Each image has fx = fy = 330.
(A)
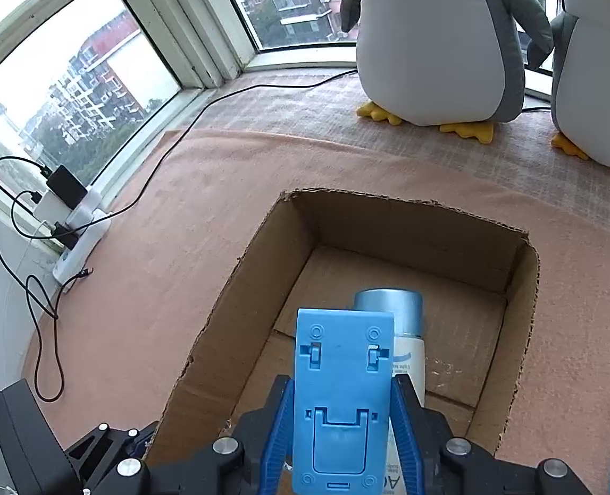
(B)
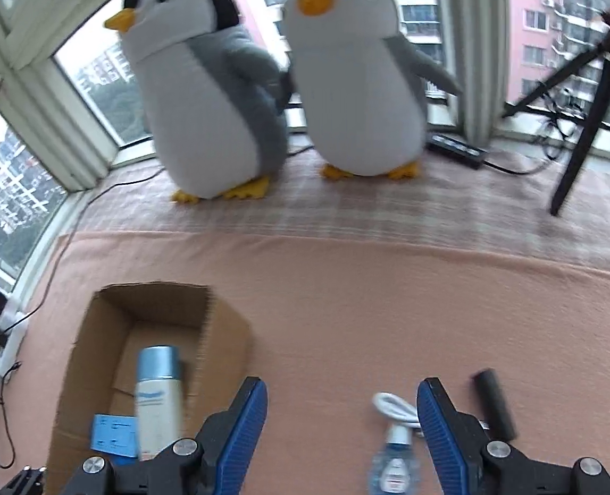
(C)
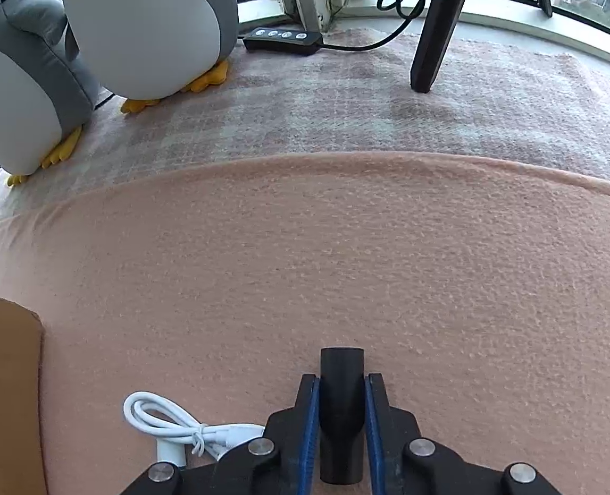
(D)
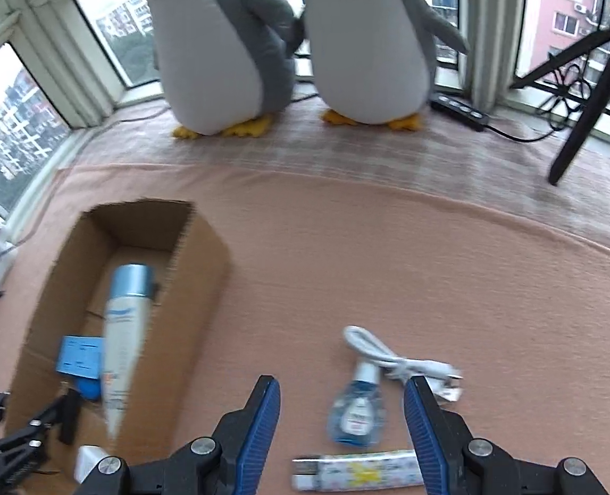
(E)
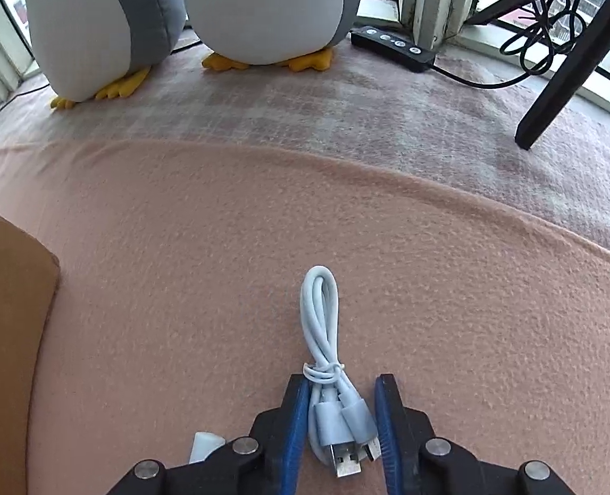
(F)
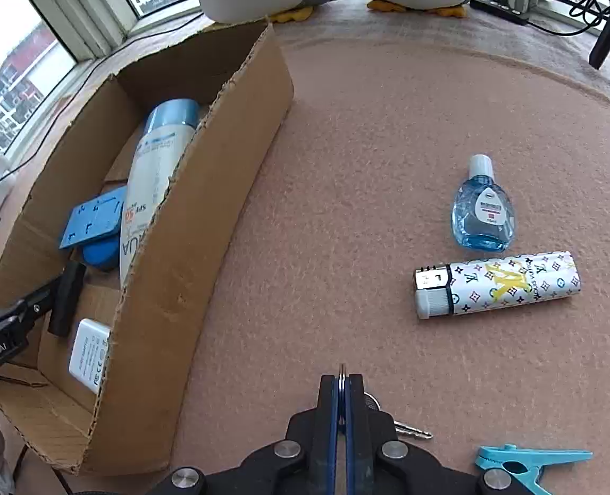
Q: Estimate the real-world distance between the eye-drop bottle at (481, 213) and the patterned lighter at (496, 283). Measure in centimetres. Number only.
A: 3.2
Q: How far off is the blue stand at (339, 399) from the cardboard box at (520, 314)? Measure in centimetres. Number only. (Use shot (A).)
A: 10.9
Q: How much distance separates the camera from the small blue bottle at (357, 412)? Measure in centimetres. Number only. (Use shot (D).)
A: 16.5
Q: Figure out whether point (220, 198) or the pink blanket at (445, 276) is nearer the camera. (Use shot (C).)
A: pink blanket at (445, 276)
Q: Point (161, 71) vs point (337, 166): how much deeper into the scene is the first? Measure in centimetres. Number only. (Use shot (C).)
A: 4.0
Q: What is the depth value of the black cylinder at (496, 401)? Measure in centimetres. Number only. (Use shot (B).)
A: 16.1
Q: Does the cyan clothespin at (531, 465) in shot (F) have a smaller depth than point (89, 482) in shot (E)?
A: yes
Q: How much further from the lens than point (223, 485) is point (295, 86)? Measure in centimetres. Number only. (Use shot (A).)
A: 38.4
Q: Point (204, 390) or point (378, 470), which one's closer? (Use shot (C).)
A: point (378, 470)
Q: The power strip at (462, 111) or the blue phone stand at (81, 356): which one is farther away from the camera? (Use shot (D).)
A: power strip
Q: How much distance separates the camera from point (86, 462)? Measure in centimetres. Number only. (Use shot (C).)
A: 12.9
